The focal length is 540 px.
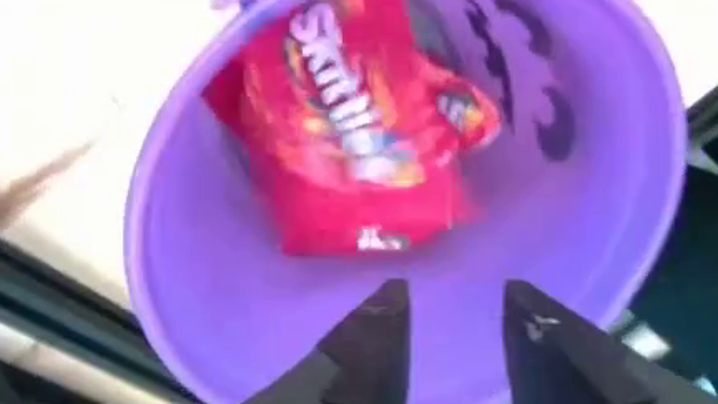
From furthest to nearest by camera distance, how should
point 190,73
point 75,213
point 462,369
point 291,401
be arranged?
point 75,213 → point 462,369 → point 190,73 → point 291,401

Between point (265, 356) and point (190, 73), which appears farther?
point (265, 356)

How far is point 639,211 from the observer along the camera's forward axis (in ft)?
0.513

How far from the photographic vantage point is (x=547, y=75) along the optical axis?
0.175m

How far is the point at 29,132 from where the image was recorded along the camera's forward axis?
0.698 ft

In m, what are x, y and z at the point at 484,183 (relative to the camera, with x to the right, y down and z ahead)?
(0.051, -0.007, 0.216)

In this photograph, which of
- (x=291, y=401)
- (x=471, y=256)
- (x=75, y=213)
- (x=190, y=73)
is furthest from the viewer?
(x=75, y=213)

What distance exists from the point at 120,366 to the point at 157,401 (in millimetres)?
35

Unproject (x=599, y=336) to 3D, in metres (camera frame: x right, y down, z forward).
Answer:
(0.035, 0.019, 0.074)

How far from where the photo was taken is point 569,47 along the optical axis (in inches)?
6.05

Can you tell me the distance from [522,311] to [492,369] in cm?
10.0

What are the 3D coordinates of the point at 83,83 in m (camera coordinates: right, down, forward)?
(-0.100, -0.043, 0.208)

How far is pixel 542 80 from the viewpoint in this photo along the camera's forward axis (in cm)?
18.0

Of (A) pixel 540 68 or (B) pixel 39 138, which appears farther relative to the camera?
(B) pixel 39 138

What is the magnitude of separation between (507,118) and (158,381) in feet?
0.671

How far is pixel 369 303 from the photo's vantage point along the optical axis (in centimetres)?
9.0

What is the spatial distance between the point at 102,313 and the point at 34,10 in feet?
0.424

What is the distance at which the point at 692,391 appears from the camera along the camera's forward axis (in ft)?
0.193

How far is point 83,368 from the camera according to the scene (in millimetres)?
263

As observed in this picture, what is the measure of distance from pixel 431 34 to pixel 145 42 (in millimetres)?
108

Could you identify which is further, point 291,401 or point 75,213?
point 75,213

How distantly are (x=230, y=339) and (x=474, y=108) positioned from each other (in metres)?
0.121

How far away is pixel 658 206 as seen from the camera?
5.93 inches
